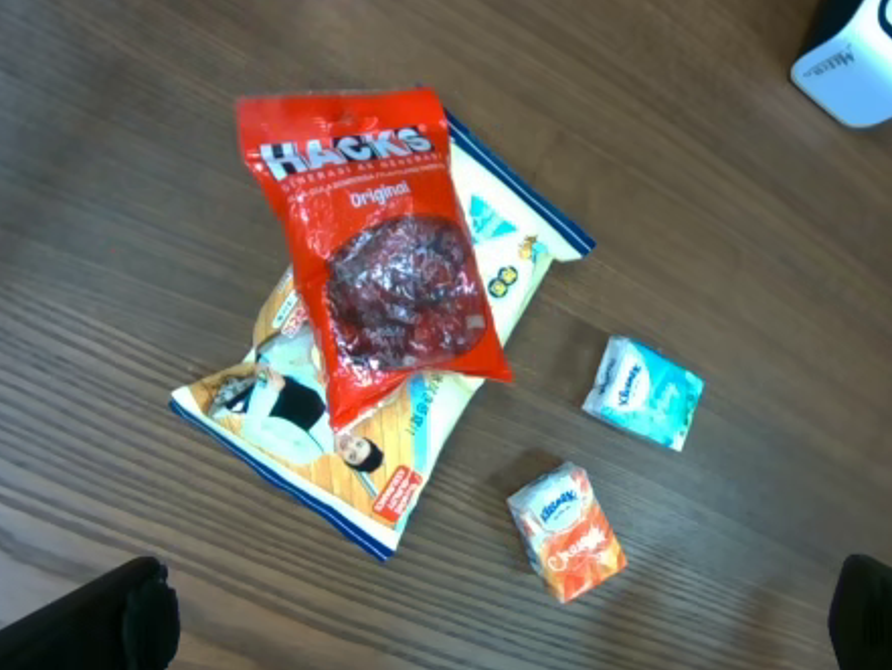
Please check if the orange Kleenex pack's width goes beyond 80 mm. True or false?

False

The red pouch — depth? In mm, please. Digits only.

318

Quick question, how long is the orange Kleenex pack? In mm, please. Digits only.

76

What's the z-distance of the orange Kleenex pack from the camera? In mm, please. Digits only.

400

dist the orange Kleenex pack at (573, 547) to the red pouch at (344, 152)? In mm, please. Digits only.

259

